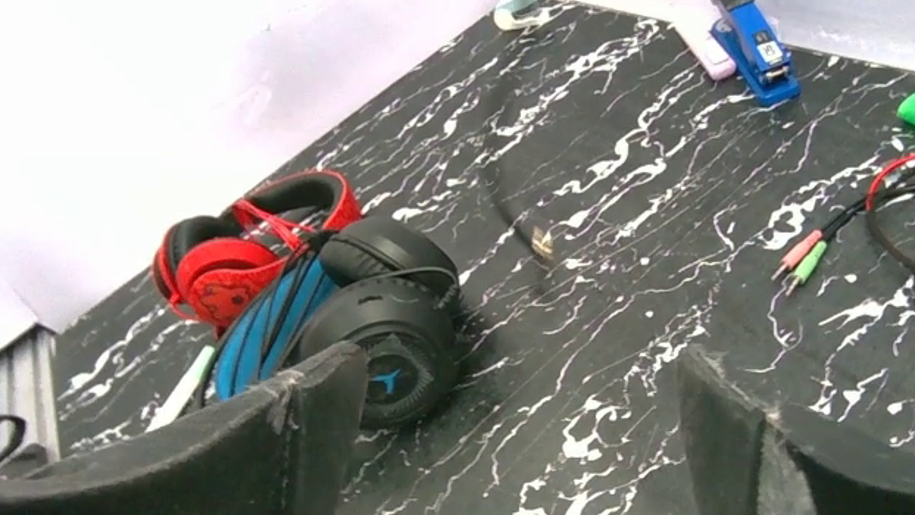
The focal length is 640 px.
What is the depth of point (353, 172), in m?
0.70
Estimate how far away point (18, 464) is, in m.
0.57
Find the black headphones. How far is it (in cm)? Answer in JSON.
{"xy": [364, 289], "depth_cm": 39.2}
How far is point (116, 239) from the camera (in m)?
0.72
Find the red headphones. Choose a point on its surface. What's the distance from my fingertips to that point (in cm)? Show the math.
Where the fingertips would meet: pixel (516, 356), depth ≈ 14.9 cm
Red headphones: pixel (212, 270), depth ≈ 52.4 cm
Ahead = object depth − fingertip depth = 52.4 − 14.9 = 37.5 cm
Right of the fingertips ≈ -27.1 cm
Down from the fingertips ≈ -2.6 cm
Distance = √(ahead² + right² + down²) = √(37.5² + (-27.1)² + (-2.6)²) = 46.3 cm
